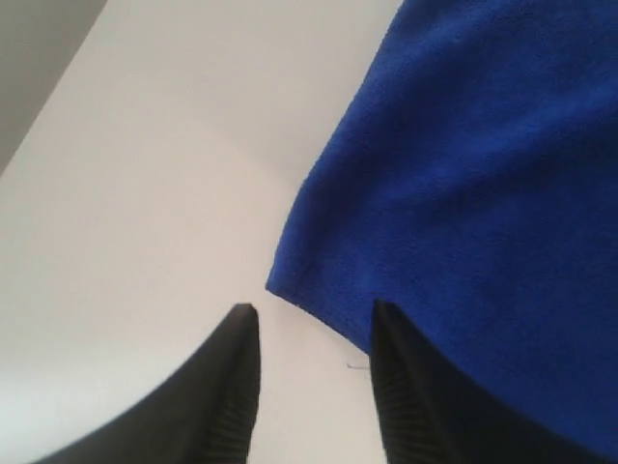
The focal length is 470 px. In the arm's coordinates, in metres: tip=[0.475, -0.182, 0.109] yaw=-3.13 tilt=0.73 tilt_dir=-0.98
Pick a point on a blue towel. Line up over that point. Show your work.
Blue towel: pixel (458, 198)
Going straight down, the gripper lands at: (406, 333)
Offset right in the image ≈ 0.025 m
Offset up in the image ≈ 0.055 m
Image right, in the arm's axes = (cos(yaw), sin(yaw)) = (cos(-3.13), sin(-3.13)) = (-1.000, -0.012)
Image up, in the arm's axes = (-sin(yaw), cos(yaw)) = (0.012, -1.000)
Move = offset right * image right + offset up * image up = 0.025 * (-1.000, -0.012) + 0.055 * (0.012, -1.000) = (-0.024, -0.055) m
Goal = tip + move = (0.475, -0.182) + (-0.024, -0.055) = (0.451, -0.237) m
Length of the move = sqrt((-0.024)^2 + (-0.055)^2) = 0.060 m
Lined up already (within 0.02 m)? 0.060 >= 0.02, so no
